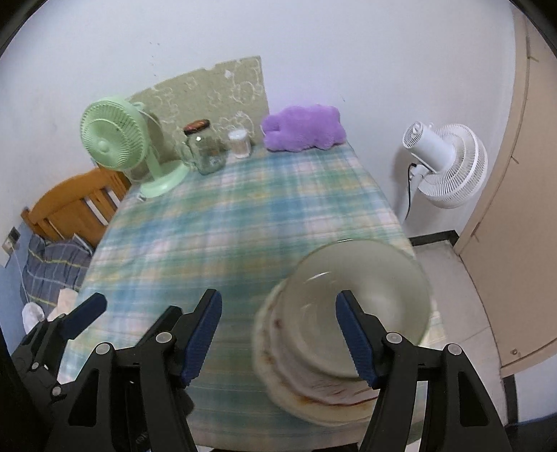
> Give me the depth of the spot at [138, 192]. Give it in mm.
587
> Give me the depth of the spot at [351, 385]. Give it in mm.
174
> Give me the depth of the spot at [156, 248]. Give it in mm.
407
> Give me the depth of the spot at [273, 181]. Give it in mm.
501
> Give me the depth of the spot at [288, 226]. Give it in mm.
400
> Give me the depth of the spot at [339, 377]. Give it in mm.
120
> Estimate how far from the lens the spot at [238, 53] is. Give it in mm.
451
